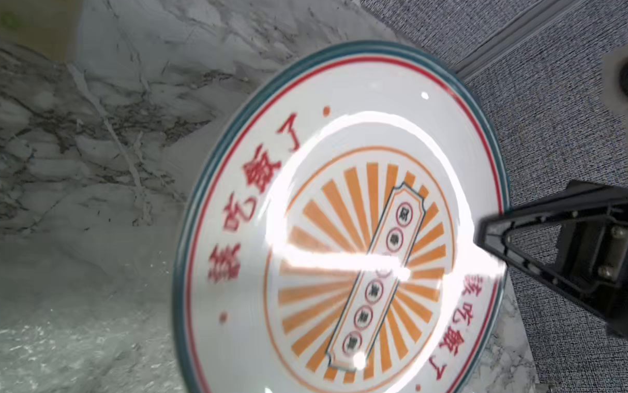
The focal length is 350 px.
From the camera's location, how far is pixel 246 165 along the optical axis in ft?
0.38

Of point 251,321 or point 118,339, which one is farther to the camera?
point 118,339

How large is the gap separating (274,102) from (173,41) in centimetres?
28.6

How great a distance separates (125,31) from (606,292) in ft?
1.29

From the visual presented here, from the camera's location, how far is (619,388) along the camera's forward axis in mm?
573

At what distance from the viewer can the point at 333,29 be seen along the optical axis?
0.55 m

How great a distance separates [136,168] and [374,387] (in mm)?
241

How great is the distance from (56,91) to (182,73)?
10.4 centimetres

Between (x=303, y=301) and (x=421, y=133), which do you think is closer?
(x=303, y=301)

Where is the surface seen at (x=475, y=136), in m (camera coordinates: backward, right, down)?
(-0.171, 0.081, -0.027)

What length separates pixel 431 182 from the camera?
16.6 cm

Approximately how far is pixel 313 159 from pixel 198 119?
0.24 m

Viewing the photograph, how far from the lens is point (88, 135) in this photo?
28.1 centimetres

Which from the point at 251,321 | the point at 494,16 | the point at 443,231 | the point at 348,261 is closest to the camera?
the point at 251,321

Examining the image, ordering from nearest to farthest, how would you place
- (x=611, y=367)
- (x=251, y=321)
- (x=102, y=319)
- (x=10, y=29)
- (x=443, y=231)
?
(x=251, y=321)
(x=443, y=231)
(x=102, y=319)
(x=10, y=29)
(x=611, y=367)

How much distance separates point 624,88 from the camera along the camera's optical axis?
0.18m

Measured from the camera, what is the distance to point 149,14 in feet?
1.16

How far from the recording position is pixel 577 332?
2.076 ft

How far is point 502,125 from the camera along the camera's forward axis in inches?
31.41

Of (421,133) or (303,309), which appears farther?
(421,133)

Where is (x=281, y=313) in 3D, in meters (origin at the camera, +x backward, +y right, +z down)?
(-0.129, -0.012, 0.042)

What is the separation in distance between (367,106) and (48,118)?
0.793ft

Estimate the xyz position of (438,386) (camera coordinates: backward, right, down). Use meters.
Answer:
(-0.173, 0.068, 0.097)
